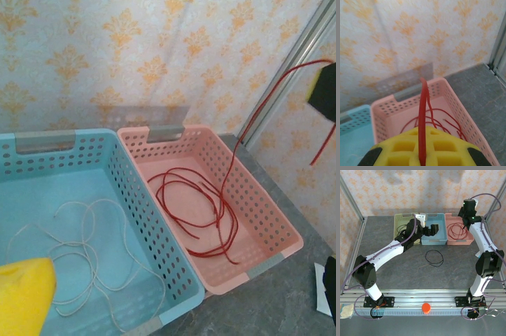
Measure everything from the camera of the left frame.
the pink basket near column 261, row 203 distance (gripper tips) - 42.0 centimeters
